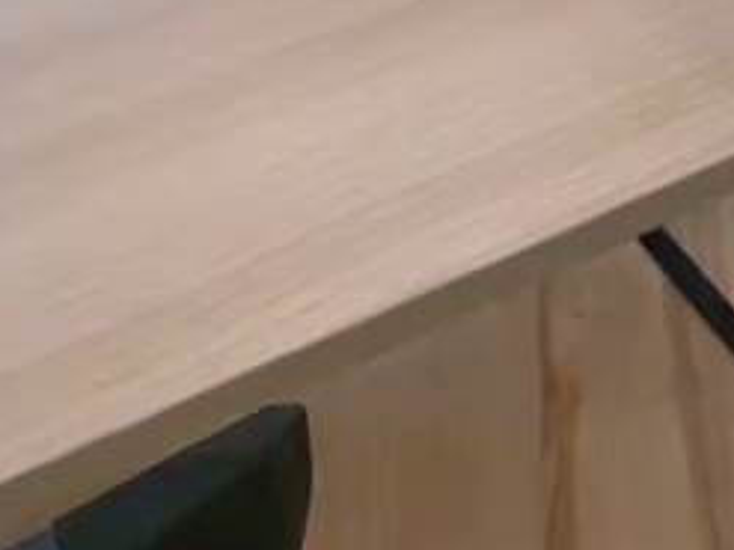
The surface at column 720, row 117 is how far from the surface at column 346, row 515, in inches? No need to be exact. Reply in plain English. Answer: The segment joining the surface at column 346, row 515 and the surface at column 720, row 117 has a length of 7 inches.
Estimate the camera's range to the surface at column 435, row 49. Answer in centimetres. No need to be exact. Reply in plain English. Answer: From where the picture was taken, the surface at column 435, row 49 is about 24 centimetres away.
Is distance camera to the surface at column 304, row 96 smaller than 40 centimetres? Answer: Yes.
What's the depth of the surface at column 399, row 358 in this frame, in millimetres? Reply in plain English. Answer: From where the picture was taken, the surface at column 399, row 358 is about 362 millimetres away.
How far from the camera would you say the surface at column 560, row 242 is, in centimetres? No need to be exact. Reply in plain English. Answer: From where the picture was taken, the surface at column 560, row 242 is about 19 centimetres away.
